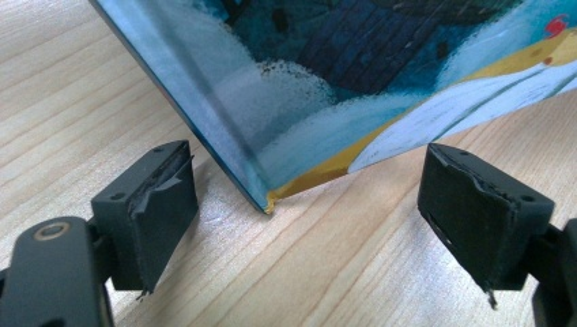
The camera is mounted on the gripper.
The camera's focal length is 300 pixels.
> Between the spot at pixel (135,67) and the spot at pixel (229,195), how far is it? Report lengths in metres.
~0.065 metres
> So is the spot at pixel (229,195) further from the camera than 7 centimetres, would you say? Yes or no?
Yes.
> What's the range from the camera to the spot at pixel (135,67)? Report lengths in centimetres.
Roughly 11.7 centimetres.
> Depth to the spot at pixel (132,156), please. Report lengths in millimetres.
Roughly 104 millimetres from the viewpoint.
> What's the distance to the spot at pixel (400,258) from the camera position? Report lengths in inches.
I'd estimate 4.2 inches.
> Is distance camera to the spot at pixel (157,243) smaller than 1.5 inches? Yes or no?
No.
